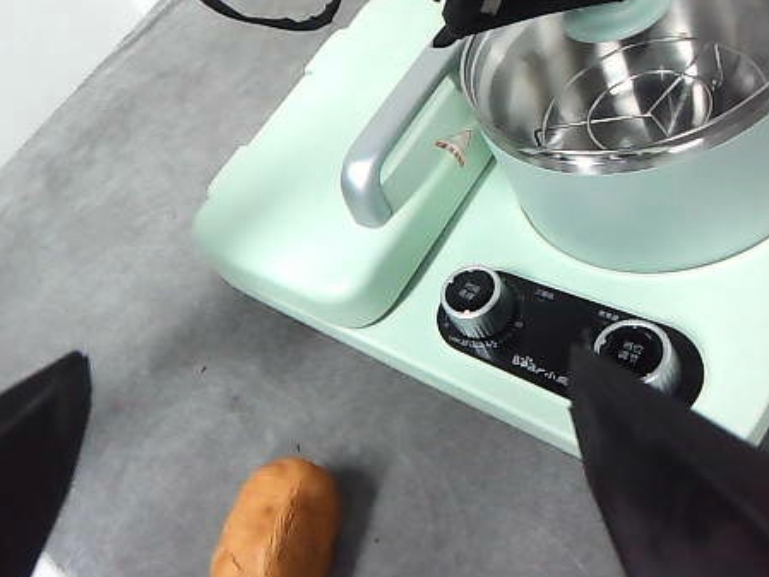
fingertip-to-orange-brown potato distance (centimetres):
31
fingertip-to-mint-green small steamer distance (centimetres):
25
